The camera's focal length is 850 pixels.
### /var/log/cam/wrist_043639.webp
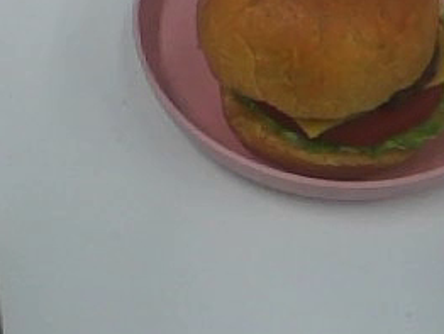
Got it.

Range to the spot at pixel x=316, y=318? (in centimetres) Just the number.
37.5
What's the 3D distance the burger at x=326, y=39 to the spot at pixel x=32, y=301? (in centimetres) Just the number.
17.3
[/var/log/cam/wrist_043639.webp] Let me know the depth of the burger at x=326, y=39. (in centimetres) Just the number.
33.5
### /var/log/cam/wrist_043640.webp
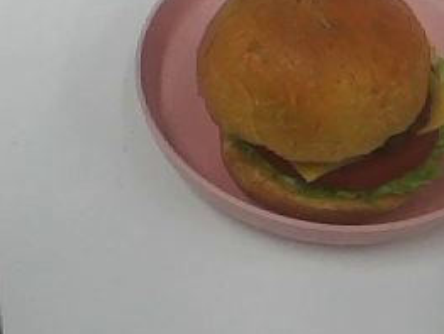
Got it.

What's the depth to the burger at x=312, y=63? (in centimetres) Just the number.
34.9
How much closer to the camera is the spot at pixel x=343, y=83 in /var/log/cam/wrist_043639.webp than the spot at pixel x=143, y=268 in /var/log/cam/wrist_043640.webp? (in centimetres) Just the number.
6.8
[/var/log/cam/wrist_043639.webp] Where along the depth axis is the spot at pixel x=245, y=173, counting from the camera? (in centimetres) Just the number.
39.3
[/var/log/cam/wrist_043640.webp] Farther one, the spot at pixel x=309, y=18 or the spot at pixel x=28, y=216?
spot at pixel x=28, y=216
